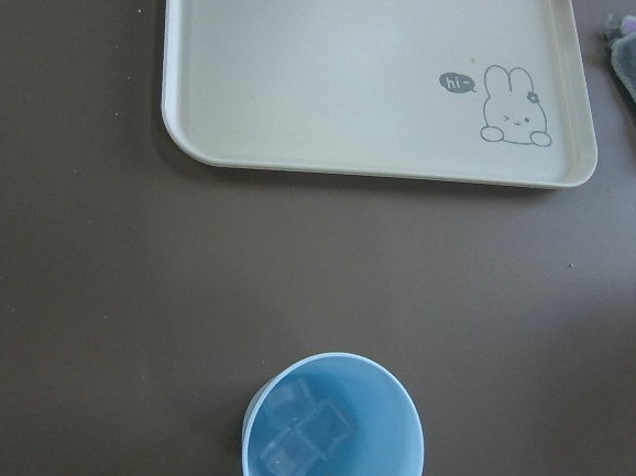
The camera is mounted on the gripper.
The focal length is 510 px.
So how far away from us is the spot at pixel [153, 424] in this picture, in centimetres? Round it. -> Roughly 26 cm
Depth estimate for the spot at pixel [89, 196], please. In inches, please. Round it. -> Roughly 11 in
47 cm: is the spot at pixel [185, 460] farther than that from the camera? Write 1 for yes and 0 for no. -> 0
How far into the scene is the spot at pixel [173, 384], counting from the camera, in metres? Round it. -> Roughly 0.27 m
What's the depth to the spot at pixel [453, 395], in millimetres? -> Roughly 312 mm
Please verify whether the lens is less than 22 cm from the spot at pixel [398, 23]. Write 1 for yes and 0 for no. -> 0
